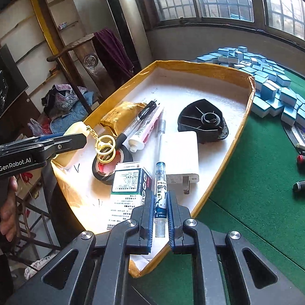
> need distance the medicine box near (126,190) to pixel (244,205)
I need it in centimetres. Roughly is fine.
About 14 centimetres.
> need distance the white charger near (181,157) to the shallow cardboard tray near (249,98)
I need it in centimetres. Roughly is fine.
About 12 centimetres.
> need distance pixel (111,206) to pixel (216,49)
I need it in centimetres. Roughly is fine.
About 154 centimetres.
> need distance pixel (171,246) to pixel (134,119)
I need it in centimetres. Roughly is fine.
About 19 centimetres.
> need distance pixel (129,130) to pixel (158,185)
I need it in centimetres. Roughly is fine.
About 11 centimetres.
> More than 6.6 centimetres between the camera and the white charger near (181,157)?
yes
